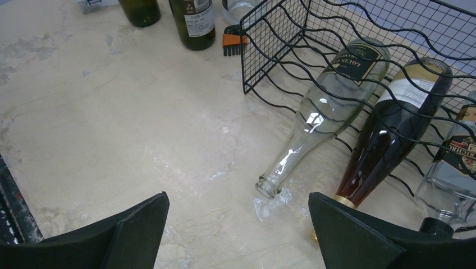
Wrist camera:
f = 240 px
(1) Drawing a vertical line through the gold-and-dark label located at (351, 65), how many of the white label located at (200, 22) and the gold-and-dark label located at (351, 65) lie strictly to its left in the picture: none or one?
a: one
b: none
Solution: a
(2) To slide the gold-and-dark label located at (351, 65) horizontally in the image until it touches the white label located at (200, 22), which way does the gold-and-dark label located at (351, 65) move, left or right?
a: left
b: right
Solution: a
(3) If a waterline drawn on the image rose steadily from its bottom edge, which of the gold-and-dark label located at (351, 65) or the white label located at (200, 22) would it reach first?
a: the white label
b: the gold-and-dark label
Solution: b
